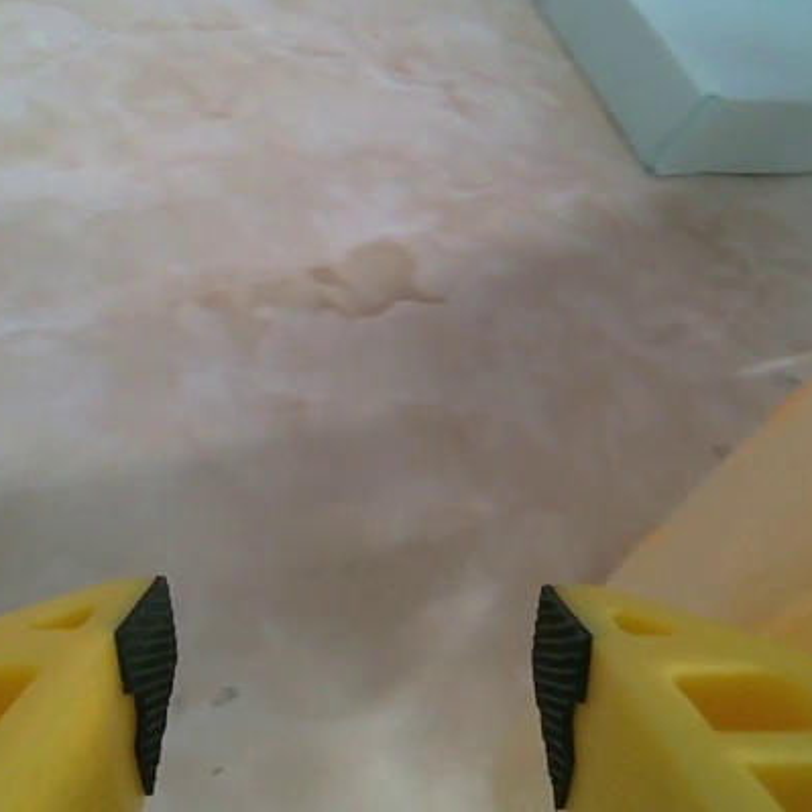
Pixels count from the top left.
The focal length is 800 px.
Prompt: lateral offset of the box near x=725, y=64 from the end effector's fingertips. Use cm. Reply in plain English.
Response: Approximately 15.1 cm to the right.

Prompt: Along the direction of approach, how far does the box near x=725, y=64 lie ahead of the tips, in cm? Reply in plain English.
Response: About 27.0 cm.

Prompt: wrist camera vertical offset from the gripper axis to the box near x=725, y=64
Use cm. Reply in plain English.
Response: Looks like 2.7 cm up.

